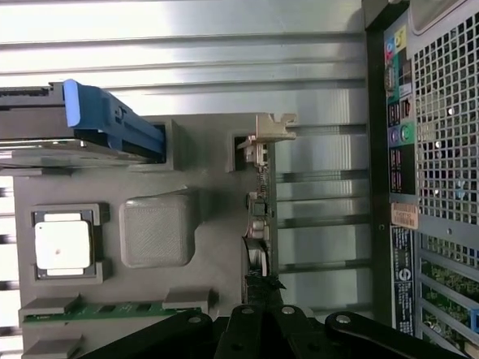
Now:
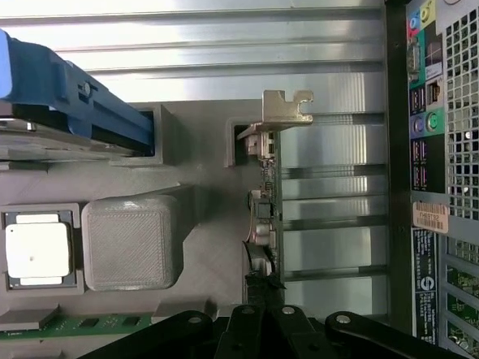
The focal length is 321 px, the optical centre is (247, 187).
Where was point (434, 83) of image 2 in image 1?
[406, 100]
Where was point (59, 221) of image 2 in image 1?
[81, 219]
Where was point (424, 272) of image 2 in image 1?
[401, 265]
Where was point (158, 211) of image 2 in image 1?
[177, 207]
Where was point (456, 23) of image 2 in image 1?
[421, 51]
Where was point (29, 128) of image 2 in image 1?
[82, 145]
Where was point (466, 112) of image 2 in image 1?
[430, 126]
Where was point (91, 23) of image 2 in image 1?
[109, 46]
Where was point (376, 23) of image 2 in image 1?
[359, 46]
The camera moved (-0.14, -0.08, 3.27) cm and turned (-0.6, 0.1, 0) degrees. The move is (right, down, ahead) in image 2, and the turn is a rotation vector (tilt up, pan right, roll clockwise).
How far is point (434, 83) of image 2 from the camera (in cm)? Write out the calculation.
Match in image 1: (406, 100)
Lens distortion: small
Without the rotation = (406, 100) rotated by (0.6, -0.1, 0) degrees = (406, 96)
Shift in x = 406 - 434 = -28 px
Pixels from centre = 406 - 247 = 159 px
Depth = (focal length * move right - pixels from centre * move ahead) / shift = (321 * (-0.14) - 159 * 3.27) / (-28) = (-44.94 - 519.93) / (-28) = -564.87 / (-28) = 20.2 cm
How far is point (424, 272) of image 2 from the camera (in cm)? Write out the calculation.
Match in image 1: (401, 265)
Lens distortion: small
Without the rotation = (401, 265) rotated by (0.6, -0.1, 0) degrees = (400, 261)
Shift in x = 400 - 424 = -24 px
Pixels from centre = 400 - 247 = 153 px
Depth = (focal length * move right - pixels from centre * move ahead) / shift = (321 * (-0.14) - 153 * 3.27) / (-24) = (-44.94 - 500.31) / (-24) = -545.25 / (-24) = 22.7 cm
